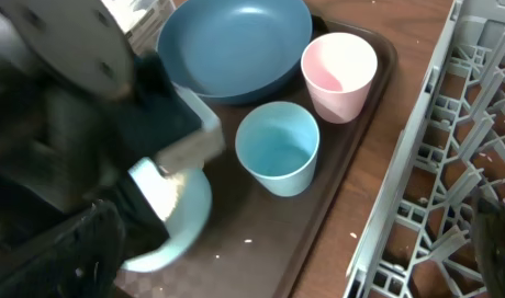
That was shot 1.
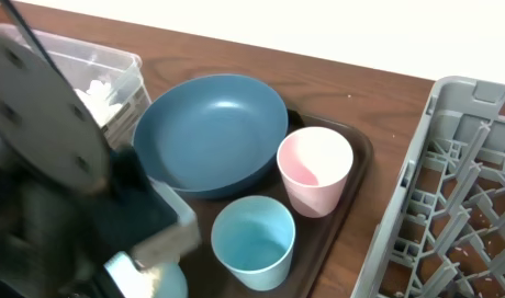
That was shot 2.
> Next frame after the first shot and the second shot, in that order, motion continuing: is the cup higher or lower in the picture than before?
Lower
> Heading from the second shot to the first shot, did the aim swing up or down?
Down
